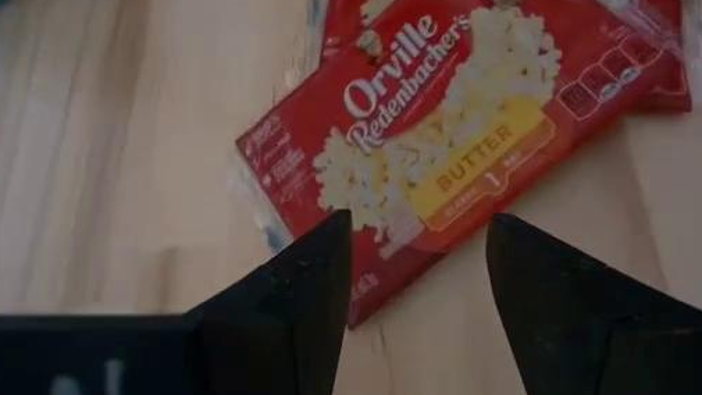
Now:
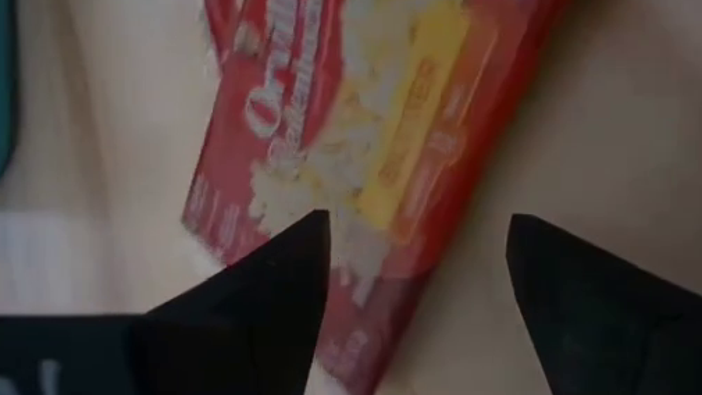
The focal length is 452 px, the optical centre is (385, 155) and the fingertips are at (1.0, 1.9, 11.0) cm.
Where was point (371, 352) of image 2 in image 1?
[377, 292]
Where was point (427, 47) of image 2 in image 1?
[508, 120]
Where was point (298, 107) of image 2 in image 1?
[391, 111]
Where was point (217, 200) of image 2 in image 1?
[284, 141]
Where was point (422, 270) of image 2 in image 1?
[439, 251]
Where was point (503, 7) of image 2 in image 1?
[564, 121]
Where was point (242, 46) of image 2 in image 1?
[365, 46]
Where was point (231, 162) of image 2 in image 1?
[313, 118]
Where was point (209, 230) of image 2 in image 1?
[264, 159]
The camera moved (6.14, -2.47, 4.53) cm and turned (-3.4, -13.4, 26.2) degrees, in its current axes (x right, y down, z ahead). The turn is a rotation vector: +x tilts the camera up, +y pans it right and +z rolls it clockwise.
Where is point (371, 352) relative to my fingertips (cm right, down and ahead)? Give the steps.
Match in image 1: (377, 292)
Lens distortion: small
Corrected for the turn = (377, 292) rotated by (3.4, 13.4, -26.2) degrees = (537, 234)
Parallax in x = 537 - 371 = 166 px
Pixels from centre = 537 - 385 = 152 px
Depth = (focal length * move right - pixels from centre * move ahead) / parallax = (452 * 6.14 - 152 * 4.53) / 166 = (2775.28 - 688.56) / 166 = 2086.72 / 166 = 12.6 cm
Right of the camera = (x - centre x) * depth / focal length = (371 - 385) * 12.6 / 452 = -0.4 cm
Down from the camera = (y - centre y) * depth / focal length = (352 - 155) * 12.6 / 452 = 5.5 cm
From the fingertips = (right, down, depth) - fingertips = (-0.4, 5.5, 12.6) - (1.0, 1.9, 11.0) = (-1.4, 3.6, 1.6) cm
Between the fingers? no
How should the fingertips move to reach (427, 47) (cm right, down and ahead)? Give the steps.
Match in image 1: (508, 120)
Lens distortion: small
Corrected for the turn = (508, 120) rotated by (3.4, 13.4, -26.2) degrees = (591, 8)
Parallax in x = 591 - 427 = 164 px
Pixels from centre = 591 - 385 = 206 px
Depth = (focal length * move right - pixels from centre * move ahead) / parallax = (452 * 6.14 - 206 * 4.53) / 164 = (2775.28 - 933.18) / 164 = 1842.1 / 164 = 11.2 cm
Right of the camera = (x - centre x) * depth / focal length = (427 - 385) * 11.2 / 452 = 1.0 cm
Down from the camera = (y - centre y) * depth / focal length = (47 - 155) * 11.2 / 452 = -2.7 cm
From the fingertips = (right, down, depth) - fingertips = (1.0, -2.7, 11.2) - (1.0, 1.9, 11.0) = (0.0, -4.6, 0.2) cm
Between the fingers? no
